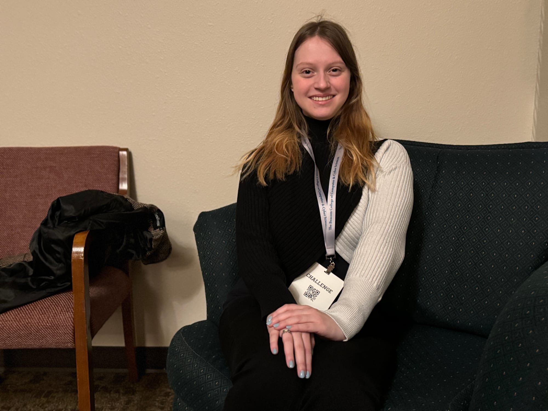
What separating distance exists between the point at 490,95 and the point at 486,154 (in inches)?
21.5

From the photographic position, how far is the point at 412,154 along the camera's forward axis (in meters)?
1.57

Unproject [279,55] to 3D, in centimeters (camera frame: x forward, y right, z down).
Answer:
(190, 2, -61)

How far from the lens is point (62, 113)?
2.00m

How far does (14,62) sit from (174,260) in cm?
107

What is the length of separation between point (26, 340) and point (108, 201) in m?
0.49

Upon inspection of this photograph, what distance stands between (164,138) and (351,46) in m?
0.93

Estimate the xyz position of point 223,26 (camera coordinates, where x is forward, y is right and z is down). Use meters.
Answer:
(1.89, -0.20, -0.72)

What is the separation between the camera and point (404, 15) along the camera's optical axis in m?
1.84

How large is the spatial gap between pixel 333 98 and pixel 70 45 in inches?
47.3

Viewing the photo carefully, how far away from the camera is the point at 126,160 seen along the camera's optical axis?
1953 mm

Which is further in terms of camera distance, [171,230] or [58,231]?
[171,230]

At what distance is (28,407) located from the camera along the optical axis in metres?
1.85

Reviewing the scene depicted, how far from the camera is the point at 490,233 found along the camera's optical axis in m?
1.38

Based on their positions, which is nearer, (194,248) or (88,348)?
(88,348)

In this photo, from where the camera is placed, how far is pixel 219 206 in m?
2.06

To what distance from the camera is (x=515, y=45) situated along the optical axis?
72.4 inches

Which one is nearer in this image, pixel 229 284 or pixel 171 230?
pixel 229 284

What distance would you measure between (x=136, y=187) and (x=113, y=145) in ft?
0.68

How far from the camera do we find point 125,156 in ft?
6.40

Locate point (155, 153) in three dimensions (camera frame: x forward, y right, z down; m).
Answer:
(2.01, -0.51, -0.22)
